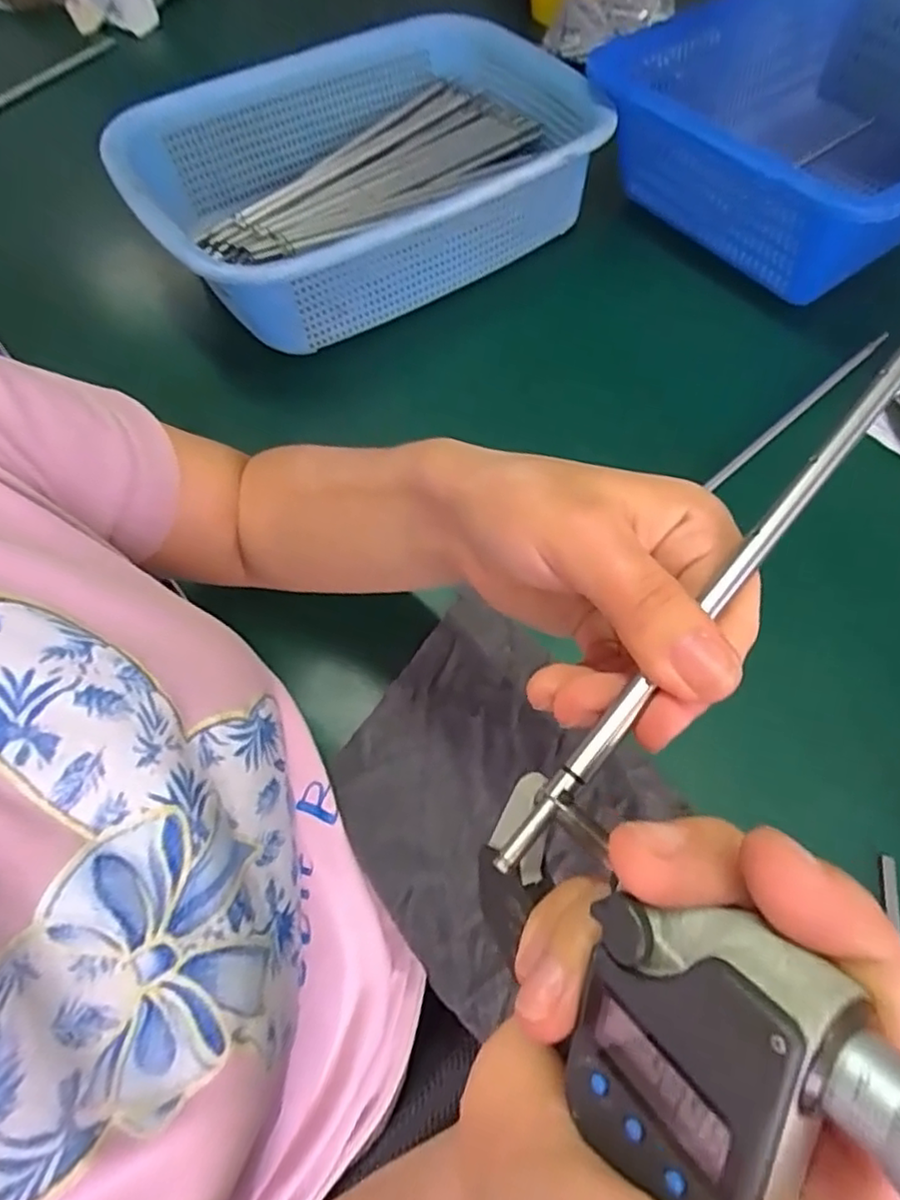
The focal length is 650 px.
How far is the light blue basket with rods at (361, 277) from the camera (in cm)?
52.2
